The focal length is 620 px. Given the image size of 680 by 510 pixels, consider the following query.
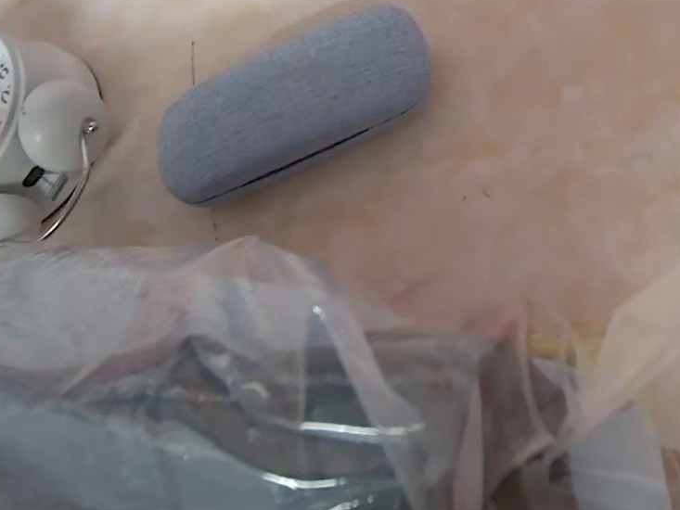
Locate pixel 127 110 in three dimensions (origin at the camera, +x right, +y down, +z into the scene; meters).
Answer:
(-0.132, -0.090, 0.422)

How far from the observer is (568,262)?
0.293 metres

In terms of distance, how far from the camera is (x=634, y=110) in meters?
0.288

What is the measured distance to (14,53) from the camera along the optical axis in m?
0.395

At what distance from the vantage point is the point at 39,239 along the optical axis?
1.385ft

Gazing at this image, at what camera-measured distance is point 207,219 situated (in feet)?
1.248

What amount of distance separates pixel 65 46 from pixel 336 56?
0.743 ft

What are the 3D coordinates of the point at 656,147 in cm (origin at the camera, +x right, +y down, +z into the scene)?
(15.6, -4.8, 28.2)

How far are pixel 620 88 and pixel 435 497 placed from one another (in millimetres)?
267

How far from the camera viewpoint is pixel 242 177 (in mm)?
354

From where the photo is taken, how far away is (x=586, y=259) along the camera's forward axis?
28.9 cm

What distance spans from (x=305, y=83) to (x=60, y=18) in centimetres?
23.0

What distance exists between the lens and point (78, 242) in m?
0.416

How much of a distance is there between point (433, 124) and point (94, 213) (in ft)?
0.716

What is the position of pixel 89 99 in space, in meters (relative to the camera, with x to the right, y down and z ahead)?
(-0.145, -0.089, 0.394)

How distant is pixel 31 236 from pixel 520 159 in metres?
0.294

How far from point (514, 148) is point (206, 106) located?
0.568 feet

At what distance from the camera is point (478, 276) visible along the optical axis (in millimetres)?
310
